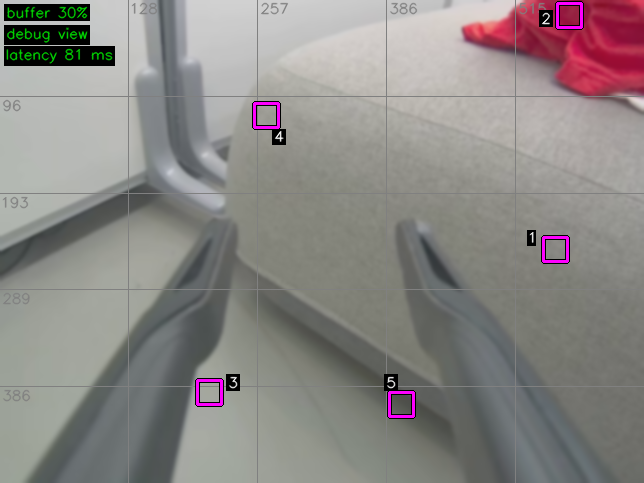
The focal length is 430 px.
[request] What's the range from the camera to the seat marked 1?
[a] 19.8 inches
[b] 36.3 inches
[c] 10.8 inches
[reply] [c] 10.8 inches
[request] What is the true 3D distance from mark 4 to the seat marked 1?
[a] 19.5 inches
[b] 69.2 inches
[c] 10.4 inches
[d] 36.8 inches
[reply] [c] 10.4 inches
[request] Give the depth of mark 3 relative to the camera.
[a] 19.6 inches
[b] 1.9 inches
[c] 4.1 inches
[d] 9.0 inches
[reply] [a] 19.6 inches
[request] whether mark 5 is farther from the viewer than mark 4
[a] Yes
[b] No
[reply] [a] Yes
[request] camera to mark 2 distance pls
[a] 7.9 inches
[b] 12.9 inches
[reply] [b] 12.9 inches
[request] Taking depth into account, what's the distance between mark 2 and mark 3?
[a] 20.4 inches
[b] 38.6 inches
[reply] [a] 20.4 inches
